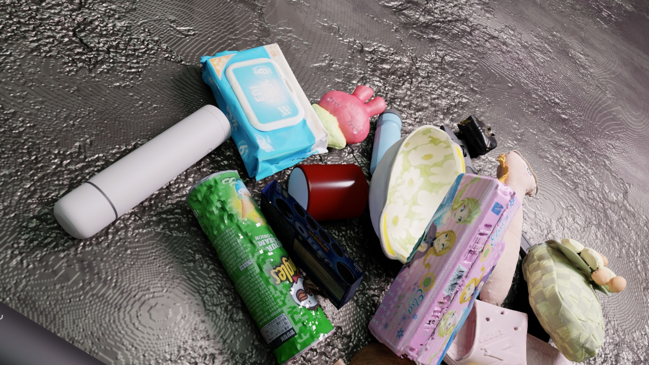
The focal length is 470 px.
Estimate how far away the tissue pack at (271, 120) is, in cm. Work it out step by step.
Endpoints: (227, 51), (283, 169)
Actual size ≈ 18.3 cm
Apparent size = √((283 - 227)² + (169 - 51)²) = 131 px
Distance = focal length × actual size / apparent size = 470 × 18.3 / 131 = 65.7 cm
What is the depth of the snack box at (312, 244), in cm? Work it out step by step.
Endpoints: (261, 190), (355, 292)
Actual size ≈ 16.1 cm
Apparent size = √((355 - 261)² + (292 - 190)²) = 139 px
Distance = focal length × actual size / apparent size = 470 × 16.1 / 139 = 54.4 cm
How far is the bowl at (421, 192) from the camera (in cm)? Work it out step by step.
Endpoints: (454, 142), (382, 250)
Actual size ≈ 17.7 cm
Apparent size = √((454 - 382)² + (250 - 142)²) = 130 px
Distance = focal length × actual size / apparent size = 470 × 17.7 / 130 = 64.0 cm
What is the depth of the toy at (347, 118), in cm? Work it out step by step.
Endpoints: (321, 97), (367, 136)
Actual size ≈ 9.1 cm
Apparent size = √((367 - 321)² + (136 - 97)²) = 60 px
Distance = focal length × actual size / apparent size = 470 × 9.1 / 60 = 71.3 cm
